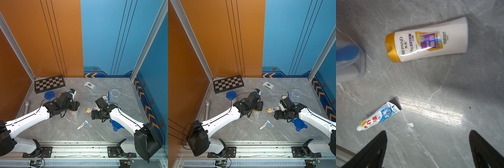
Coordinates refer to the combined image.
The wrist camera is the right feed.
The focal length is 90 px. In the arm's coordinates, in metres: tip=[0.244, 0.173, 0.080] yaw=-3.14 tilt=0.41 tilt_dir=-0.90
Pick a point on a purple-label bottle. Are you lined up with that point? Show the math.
Purple-label bottle: pixel (427, 39)
Going straight down, the gripper lands at: (439, 107)
Offset right in the picture ≈ -0.014 m
Offset up in the picture ≈ 0.098 m
Picture right, in the arm's axes = (cos(yaw), sin(yaw)) = (cos(-3.14), sin(-3.14)) = (-1.000, -0.002)
Picture up, in the arm's axes = (-sin(yaw), cos(yaw)) = (0.002, -1.000)
Move = offset right × picture right + offset up × picture up = -0.014 × (-1.000, -0.002) + 0.098 × (0.002, -1.000) = (0.014, -0.098) m
Target = tip + move = (0.244, 0.173) + (0.014, -0.098) = (0.258, 0.075) m
Distance to move = √(0.014² + (-0.098)²) = 0.099 m
Lined up (within 0.02 m)? 0.099 ≥ 0.02, so no
